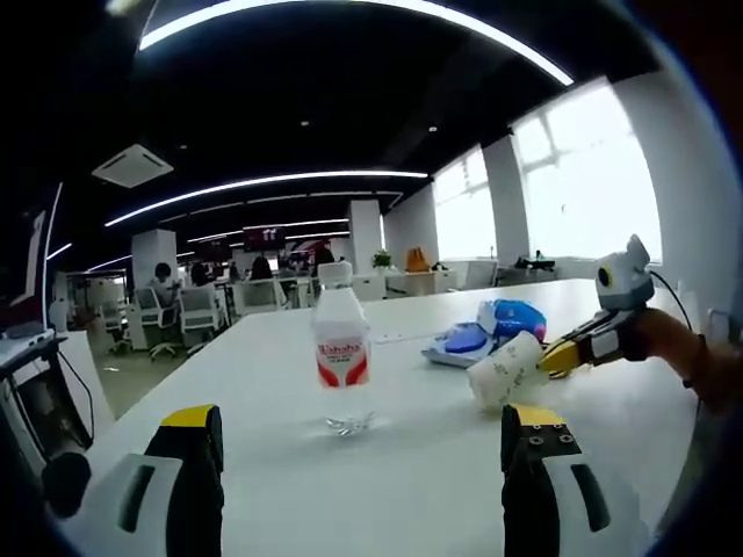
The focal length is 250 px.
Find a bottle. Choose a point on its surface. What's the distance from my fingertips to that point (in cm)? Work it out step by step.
Where the fingertips would meet: pixel (362, 390), depth ≈ 12.4 cm
Bottle: pixel (339, 322), depth ≈ 21.6 cm
Ahead = object depth - fingertip depth = 21.6 - 12.4 = 9.2 cm
Right of the fingertips ≈ -2.2 cm
Down from the fingertips ≈ -2.7 cm
Straight-line distance = sqrt(ahead^2 + right^2 + down^2) = sqrt(9.2^2 + (-2.2)^2 + (-2.7)^2) = 9.8 cm
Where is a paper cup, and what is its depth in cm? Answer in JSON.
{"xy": [502, 376], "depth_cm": 22.7}
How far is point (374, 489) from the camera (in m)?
0.157
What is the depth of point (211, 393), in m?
0.317
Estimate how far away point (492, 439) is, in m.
0.194
